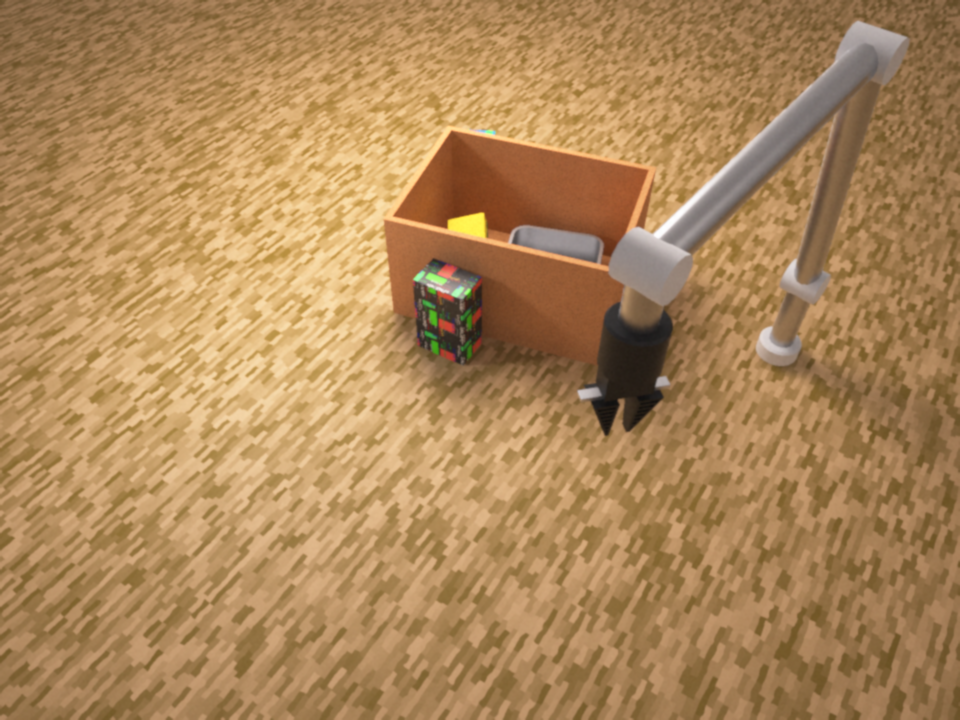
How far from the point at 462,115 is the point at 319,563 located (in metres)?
1.210

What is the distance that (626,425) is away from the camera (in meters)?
0.938

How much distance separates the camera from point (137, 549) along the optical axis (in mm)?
1177

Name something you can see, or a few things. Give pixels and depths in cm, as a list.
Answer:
- box (448, 310): 133.5 cm

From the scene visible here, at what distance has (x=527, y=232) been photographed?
158.3 centimetres

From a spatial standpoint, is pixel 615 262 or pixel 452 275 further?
pixel 452 275

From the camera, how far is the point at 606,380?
0.860m

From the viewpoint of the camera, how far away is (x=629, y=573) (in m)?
1.155

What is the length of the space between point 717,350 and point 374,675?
81.0 centimetres

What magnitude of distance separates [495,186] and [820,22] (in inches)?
52.47

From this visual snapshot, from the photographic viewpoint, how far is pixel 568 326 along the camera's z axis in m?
1.375

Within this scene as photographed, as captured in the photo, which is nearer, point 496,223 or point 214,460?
point 214,460

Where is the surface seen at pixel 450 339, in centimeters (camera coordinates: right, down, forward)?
(-5.1, -3.5, 138.6)

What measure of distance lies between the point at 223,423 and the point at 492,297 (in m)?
0.497

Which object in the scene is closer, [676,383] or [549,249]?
[676,383]

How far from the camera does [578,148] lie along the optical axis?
1.869m

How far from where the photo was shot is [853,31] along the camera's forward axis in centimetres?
91.9

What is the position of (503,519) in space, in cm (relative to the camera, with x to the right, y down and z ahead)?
(3.5, 24.0, 121.3)
